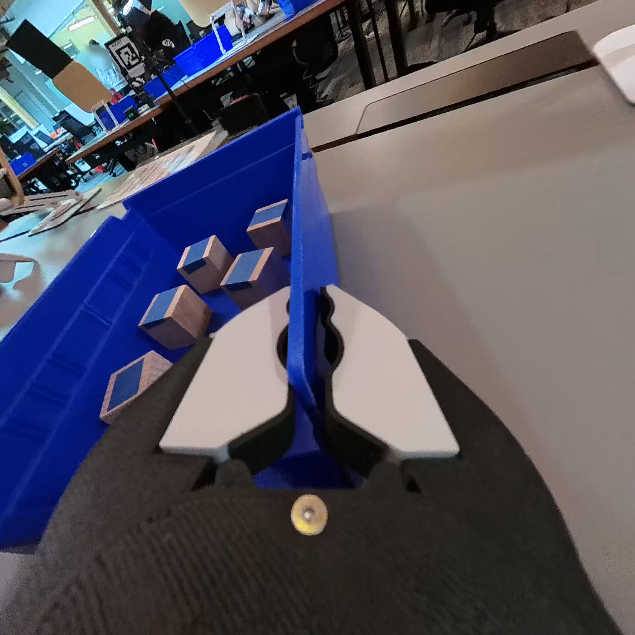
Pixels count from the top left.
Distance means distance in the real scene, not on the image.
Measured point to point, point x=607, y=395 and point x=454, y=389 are 0.118 m apart.
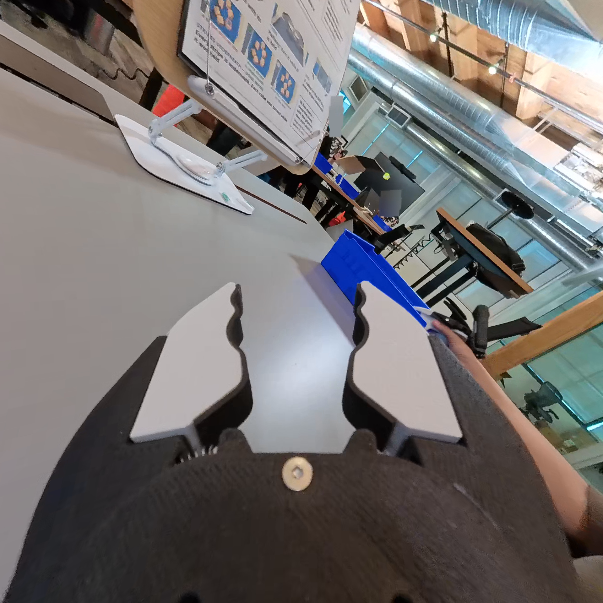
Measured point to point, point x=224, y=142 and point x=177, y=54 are 1.793 m apart.
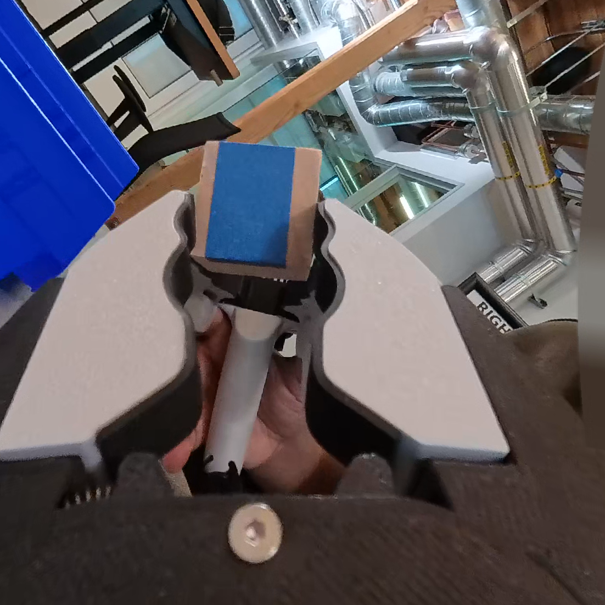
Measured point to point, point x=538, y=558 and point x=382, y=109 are 4.398 m apart.
